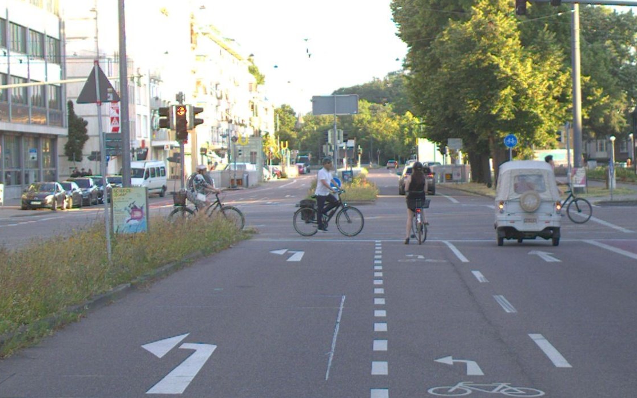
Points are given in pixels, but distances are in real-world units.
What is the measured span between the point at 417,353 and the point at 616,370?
1912 millimetres

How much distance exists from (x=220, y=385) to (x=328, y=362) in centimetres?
190

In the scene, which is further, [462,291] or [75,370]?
[462,291]

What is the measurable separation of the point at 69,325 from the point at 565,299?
6967 millimetres

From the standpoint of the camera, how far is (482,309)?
21533 mm

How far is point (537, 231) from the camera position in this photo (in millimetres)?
40510

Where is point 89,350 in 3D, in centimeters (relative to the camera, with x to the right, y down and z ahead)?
(-192, 126, 1644)

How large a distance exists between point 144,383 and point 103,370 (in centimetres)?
94

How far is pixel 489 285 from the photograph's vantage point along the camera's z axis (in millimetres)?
26039

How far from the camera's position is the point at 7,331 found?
16092mm

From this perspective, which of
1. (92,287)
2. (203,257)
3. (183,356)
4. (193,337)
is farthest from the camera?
(203,257)

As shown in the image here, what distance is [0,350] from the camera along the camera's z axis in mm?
15429

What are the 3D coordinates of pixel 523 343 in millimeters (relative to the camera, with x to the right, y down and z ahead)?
(1811, 1268, 17282)

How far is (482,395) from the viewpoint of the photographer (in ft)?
43.8

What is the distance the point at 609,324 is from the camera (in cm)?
1950

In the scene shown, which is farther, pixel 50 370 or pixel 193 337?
pixel 193 337

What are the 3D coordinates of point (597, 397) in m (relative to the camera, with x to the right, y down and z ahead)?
(1.92, 1.36, 13.47)

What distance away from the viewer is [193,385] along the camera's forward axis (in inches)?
551

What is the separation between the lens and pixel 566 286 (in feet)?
84.7

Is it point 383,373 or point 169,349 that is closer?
point 383,373

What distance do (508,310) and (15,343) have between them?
7212 mm

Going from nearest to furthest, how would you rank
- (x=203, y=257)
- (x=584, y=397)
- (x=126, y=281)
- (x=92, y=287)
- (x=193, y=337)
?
1. (x=584, y=397)
2. (x=193, y=337)
3. (x=92, y=287)
4. (x=126, y=281)
5. (x=203, y=257)

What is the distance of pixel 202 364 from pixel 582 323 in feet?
18.0
